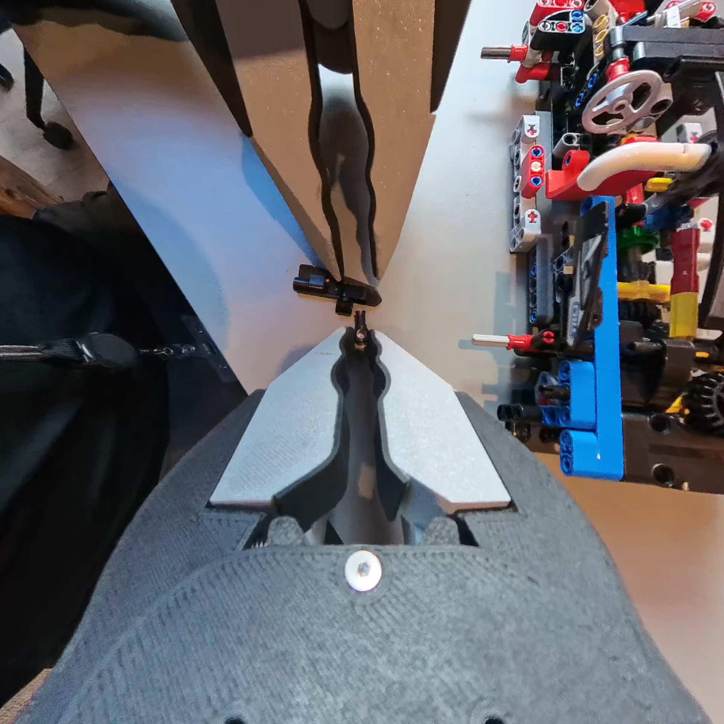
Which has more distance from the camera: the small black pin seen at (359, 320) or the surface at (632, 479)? small black pin seen at (359, 320)
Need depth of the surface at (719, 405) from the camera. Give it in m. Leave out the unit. 0.094
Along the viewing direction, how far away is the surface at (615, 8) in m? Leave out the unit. 0.152
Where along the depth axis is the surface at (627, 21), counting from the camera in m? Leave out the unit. 0.153
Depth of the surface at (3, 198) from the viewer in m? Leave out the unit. 0.743
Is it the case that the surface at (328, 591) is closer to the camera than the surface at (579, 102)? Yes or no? Yes.
